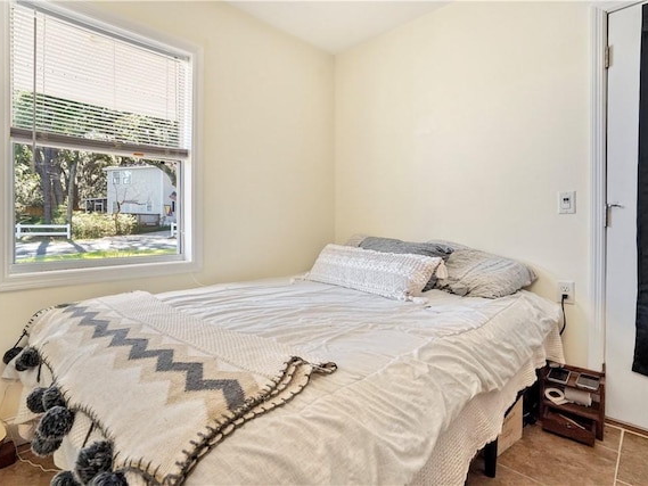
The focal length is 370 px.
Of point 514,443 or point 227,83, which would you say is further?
point 227,83

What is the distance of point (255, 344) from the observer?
44.5 inches

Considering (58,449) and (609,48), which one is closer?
(58,449)

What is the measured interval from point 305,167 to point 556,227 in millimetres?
1772

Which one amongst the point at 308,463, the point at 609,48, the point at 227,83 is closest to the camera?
the point at 308,463

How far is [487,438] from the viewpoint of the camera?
1276mm

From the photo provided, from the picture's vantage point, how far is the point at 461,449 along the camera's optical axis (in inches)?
44.9

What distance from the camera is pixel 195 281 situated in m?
2.34

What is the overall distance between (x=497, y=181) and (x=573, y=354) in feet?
3.47

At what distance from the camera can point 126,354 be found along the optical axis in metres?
1.04

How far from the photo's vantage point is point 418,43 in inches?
104

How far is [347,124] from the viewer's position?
311 cm

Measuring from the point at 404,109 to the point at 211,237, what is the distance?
167 centimetres

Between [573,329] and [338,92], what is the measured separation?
2.42 m

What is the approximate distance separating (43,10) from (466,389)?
247cm

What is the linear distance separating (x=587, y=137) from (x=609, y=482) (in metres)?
1.60

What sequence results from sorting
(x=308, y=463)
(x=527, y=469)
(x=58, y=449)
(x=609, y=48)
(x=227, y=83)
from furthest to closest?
(x=227, y=83) → (x=609, y=48) → (x=527, y=469) → (x=58, y=449) → (x=308, y=463)

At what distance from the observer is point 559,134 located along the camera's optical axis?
206 centimetres

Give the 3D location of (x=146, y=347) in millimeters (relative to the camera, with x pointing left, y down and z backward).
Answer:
(529, 312, -1078)

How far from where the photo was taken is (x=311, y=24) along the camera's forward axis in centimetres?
267

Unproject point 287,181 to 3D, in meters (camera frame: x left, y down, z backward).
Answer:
(0.29, -0.48, -2.84)

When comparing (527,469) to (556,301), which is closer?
(527,469)

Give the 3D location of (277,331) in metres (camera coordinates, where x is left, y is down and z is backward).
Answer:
(0.17, 0.31, -1.29)
